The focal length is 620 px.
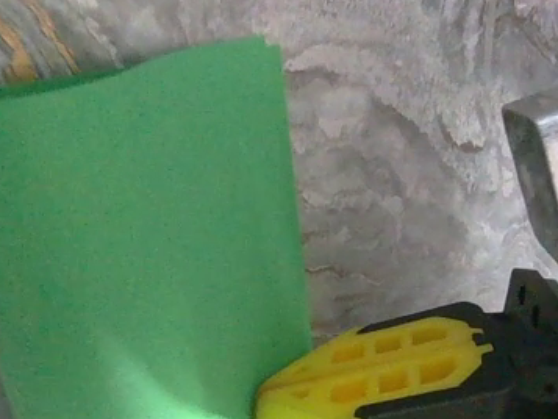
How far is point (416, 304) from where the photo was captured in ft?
0.755

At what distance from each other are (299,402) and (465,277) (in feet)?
0.419

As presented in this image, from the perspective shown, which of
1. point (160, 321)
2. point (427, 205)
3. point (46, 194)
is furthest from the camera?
point (427, 205)

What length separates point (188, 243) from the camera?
138 millimetres

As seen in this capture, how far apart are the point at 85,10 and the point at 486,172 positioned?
0.605ft

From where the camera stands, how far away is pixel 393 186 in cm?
20.7

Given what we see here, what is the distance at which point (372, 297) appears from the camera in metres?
0.209

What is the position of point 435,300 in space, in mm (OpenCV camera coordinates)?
(63, 37, 241)

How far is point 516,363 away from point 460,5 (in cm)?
13.7

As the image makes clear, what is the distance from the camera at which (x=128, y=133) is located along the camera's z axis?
0.121 meters

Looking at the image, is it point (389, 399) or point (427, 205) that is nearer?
point (389, 399)

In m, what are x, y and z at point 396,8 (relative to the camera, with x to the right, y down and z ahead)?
(0.037, -0.063, 0.193)

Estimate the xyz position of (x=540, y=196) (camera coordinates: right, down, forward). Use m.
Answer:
(0.064, -0.003, 0.146)

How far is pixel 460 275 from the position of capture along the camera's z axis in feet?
0.830

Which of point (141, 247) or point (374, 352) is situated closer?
point (141, 247)

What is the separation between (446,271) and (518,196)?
0.069 metres

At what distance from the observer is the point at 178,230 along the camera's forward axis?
135 mm

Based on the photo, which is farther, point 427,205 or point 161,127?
point 427,205

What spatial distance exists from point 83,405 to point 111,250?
0.101ft

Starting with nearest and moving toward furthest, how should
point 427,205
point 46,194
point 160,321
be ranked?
point 46,194
point 160,321
point 427,205

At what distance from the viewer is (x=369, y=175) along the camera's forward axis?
0.644ft

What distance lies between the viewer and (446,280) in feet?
0.805

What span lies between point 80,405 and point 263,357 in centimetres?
5.8
